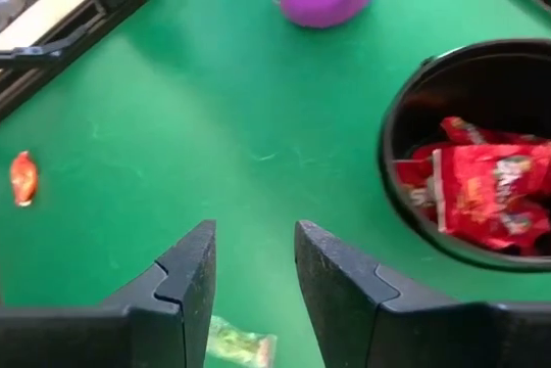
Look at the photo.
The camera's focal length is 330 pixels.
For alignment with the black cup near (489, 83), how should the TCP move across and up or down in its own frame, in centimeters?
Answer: The gripper should go 18.3 centimeters to the right and 3.8 centimeters up.
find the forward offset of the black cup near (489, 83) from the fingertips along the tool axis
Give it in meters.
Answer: The black cup near (489, 83) is 0.165 meters ahead.
